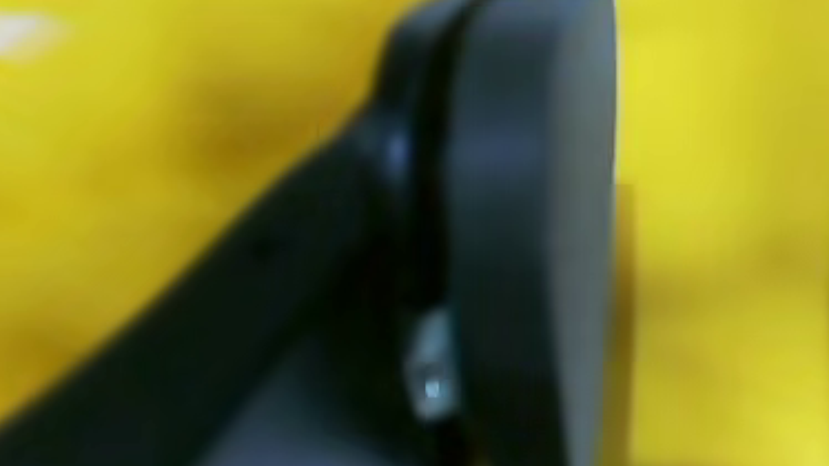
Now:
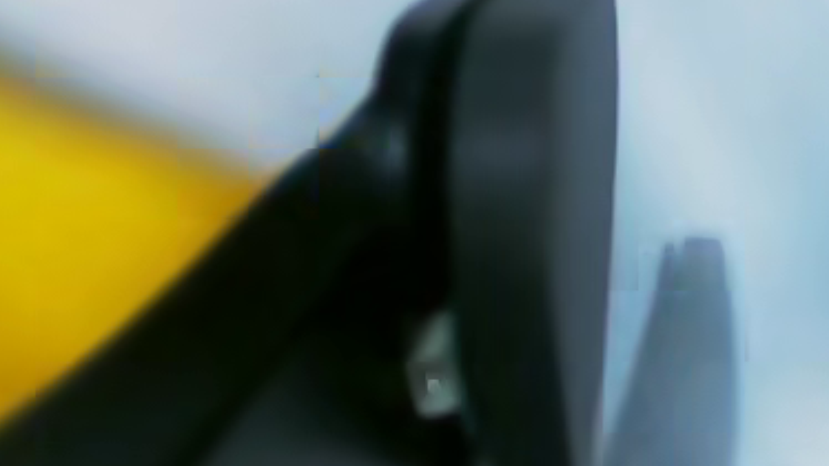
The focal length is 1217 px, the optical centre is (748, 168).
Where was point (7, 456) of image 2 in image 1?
on the gripper
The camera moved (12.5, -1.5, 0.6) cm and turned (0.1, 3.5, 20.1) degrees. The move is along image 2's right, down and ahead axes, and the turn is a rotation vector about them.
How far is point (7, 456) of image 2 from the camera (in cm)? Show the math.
In image 1: it moves with the camera, so can't triangulate
Estimated depth ≈ 6.5 cm
